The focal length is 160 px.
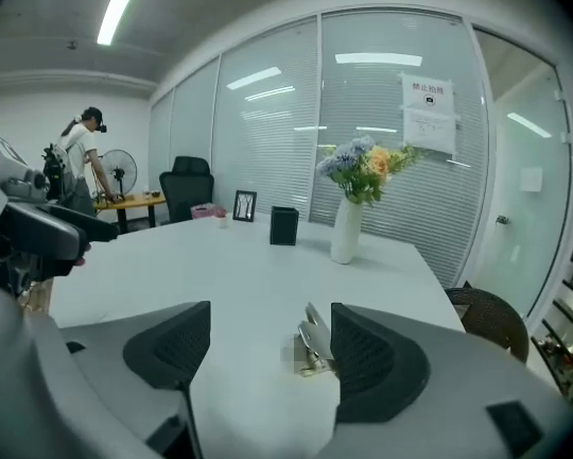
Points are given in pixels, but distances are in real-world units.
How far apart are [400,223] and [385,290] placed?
2.324 ft

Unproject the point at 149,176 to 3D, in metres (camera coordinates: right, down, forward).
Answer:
(-2.605, -1.014, 2.348)

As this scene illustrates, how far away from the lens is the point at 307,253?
501 mm

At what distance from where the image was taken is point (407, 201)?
0.819 metres

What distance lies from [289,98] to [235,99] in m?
0.575

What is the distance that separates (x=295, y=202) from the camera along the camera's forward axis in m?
1.140

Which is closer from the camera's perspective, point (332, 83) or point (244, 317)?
point (244, 317)

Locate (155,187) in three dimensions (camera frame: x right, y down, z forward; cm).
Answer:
(-229.7, -74.6, 224.9)

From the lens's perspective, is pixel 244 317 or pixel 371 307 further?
pixel 371 307

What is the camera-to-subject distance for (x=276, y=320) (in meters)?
0.238

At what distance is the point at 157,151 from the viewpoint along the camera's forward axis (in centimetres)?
203.1

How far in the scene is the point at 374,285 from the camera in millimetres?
357

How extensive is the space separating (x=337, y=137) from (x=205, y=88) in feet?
5.304

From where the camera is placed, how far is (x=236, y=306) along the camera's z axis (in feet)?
0.832

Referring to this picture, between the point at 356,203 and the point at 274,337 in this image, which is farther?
the point at 356,203

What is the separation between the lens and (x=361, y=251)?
55.8cm

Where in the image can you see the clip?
(313, 344)

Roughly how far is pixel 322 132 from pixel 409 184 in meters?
0.616
